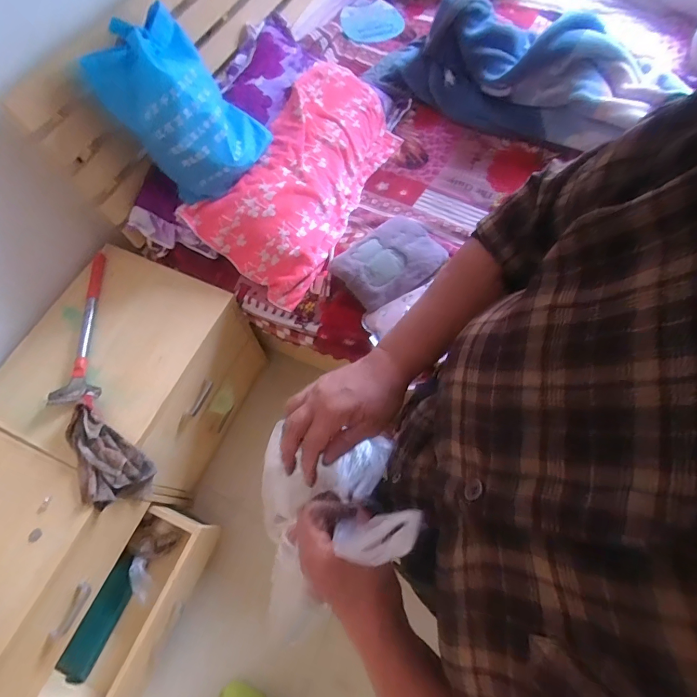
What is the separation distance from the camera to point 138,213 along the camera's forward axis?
95.2 cm

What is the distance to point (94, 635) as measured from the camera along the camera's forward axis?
1008 millimetres

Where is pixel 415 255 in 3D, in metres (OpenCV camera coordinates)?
(0.163, -0.224, 0.960)

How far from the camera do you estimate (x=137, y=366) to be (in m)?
0.915

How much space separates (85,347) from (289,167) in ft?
2.133

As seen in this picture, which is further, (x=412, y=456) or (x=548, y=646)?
(x=412, y=456)

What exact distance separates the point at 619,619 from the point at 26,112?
118.8 centimetres

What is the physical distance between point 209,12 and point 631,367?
1.402 metres

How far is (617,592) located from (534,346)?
11.7 centimetres

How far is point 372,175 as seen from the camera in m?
1.151

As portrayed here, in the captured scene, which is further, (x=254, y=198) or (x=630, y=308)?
(x=254, y=198)

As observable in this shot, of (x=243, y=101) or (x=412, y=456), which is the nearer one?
(x=412, y=456)

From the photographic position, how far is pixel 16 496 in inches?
32.33

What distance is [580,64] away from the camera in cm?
104.2

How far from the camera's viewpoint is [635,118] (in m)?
1.029

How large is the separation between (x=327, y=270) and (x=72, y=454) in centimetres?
69.4

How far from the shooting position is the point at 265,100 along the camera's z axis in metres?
1.092

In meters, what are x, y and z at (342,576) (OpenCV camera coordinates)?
(-0.005, 0.170, 0.297)

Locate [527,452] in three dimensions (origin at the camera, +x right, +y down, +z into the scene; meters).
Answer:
(0.094, 0.054, 0.207)

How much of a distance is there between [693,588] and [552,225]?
24.2 cm

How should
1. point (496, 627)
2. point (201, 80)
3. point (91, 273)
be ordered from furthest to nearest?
point (91, 273) > point (201, 80) > point (496, 627)

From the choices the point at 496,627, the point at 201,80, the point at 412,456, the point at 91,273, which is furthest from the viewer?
the point at 91,273

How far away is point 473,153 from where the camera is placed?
3.870 feet
